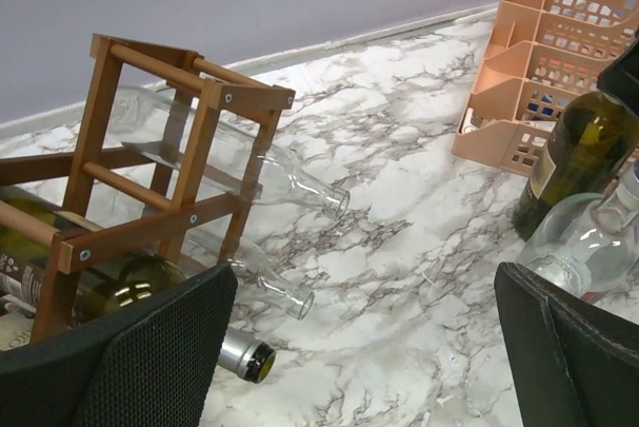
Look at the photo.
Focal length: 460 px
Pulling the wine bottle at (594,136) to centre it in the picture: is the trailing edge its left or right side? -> Right
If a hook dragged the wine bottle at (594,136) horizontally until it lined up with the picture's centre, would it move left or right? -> Left
